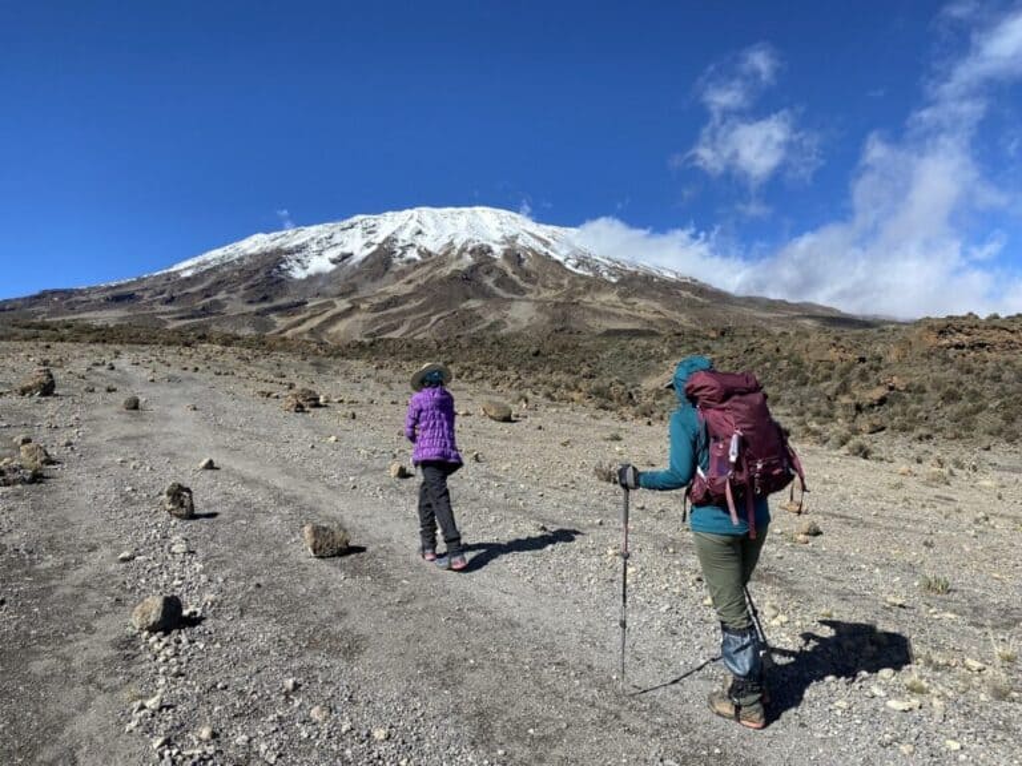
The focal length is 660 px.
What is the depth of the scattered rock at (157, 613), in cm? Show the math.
Edges: (132, 613), (182, 613)
True size ≈ 36.5 cm
Apparent size = 182 - 132 = 50 px
Distance = focal length · true size / apparent size = 660 · 36.5 / 50 = 481.8 cm
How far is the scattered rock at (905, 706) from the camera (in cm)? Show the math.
Edges: (885, 704), (920, 706)
True size ≈ 21.4 cm
Apparent size = √((920 - 885)² + (706 - 704)²) = 35 px
Distance = focal length · true size / apparent size = 660 · 21.4 / 35 = 403.5 cm
